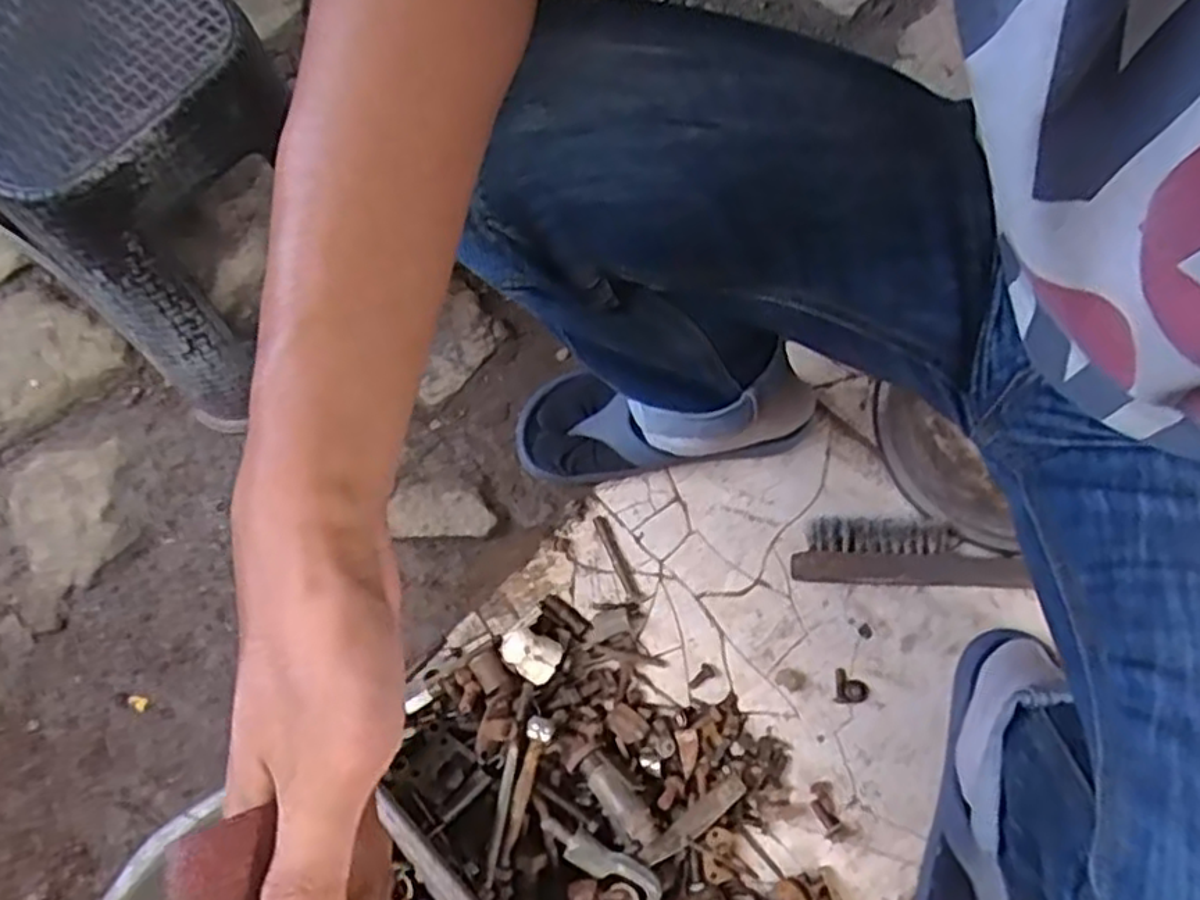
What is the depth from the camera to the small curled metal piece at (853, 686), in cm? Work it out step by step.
Opposite edges: (841, 667), (841, 704)
Real size parallel to the image plane ≈ 2.9 cm
Size in the image = 704 - 667 = 37 px
Focal length ≈ 820 px
Distance from the camera = focal length · real size / size in the image = 820 · 2.9 / 37 = 64.3 cm
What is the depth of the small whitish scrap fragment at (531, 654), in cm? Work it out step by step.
Opposite edges: (501, 641), (557, 670)
Real size parallel to the image plane ≈ 5.1 cm
Size in the image = √((557 - 501)² + (670 - 641)²) = 63 px
Distance from the camera = focal length · real size / size in the image = 820 · 5.1 / 63 = 66.4 cm
